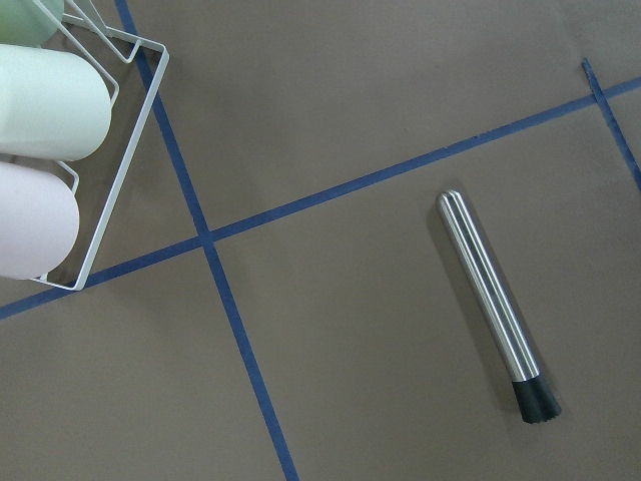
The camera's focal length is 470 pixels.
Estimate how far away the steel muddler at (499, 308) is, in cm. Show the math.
True span ≈ 21.3 cm
Edges: (451, 189), (544, 420)
Apparent span = sqrt((544 - 451)^2 + (420 - 189)^2) = 249 px
Distance = focal length * true span / apparent span = 470 * 21.3 / 249 = 40.2 cm
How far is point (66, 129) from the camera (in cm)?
29.5
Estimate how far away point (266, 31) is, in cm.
43.8
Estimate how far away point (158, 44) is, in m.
0.421
